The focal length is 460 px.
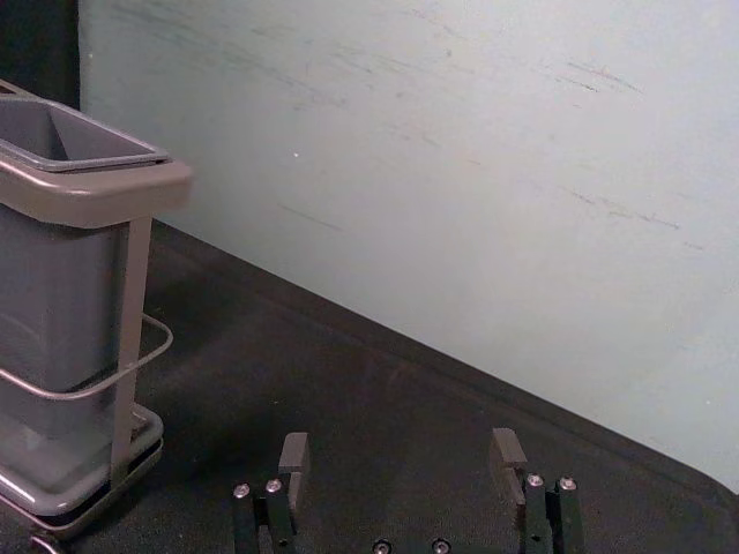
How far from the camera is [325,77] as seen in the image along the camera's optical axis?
2.159 feet

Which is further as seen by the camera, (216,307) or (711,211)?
(711,211)

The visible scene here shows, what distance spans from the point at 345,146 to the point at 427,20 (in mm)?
203

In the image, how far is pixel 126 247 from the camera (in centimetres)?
15.9

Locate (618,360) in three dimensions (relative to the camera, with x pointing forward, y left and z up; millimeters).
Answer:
(682, -377, -125)

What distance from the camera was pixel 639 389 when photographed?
27.15 inches

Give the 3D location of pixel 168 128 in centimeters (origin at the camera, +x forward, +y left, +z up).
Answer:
(77.4, 34.4, 25.6)

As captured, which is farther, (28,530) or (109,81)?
(109,81)

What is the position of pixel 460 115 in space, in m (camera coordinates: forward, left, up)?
(0.621, -0.125, 0.222)

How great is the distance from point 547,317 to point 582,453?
0.359 meters

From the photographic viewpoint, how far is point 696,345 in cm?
63.8

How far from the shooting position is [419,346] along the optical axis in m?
0.414

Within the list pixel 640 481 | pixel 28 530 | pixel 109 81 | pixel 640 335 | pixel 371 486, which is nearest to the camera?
pixel 28 530

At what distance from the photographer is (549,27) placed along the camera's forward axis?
21.66 inches

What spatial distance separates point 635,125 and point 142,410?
0.613 meters

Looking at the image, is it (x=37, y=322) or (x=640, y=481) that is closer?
(x=37, y=322)

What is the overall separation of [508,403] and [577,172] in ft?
1.210

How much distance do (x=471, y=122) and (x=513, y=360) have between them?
379mm

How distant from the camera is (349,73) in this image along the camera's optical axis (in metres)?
0.645

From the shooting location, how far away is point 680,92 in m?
0.535

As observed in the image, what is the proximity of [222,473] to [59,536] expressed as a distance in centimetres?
7.8

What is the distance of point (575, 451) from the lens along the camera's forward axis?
1.167 ft

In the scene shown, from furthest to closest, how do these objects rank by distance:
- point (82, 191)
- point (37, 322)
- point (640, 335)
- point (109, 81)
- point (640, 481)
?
point (109, 81)
point (640, 335)
point (640, 481)
point (37, 322)
point (82, 191)
